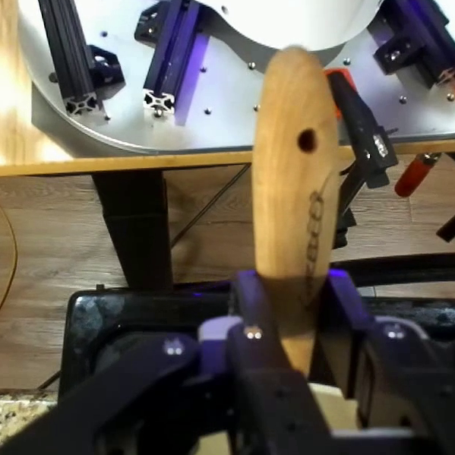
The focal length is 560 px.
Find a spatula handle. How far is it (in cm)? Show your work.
Location: (295, 190)
Opposite edges: (253, 206), (336, 213)
Span in the image = sqrt((336 - 253)**2 + (213 - 206)**2) = 83 px
Real span ~ 2.3 cm
Distance = focal length * real span / span in the image = 560 * 2.3 / 83 = 15.5 cm
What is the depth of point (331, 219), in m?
0.159
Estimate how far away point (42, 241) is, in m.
1.373
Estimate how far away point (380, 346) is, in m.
0.125
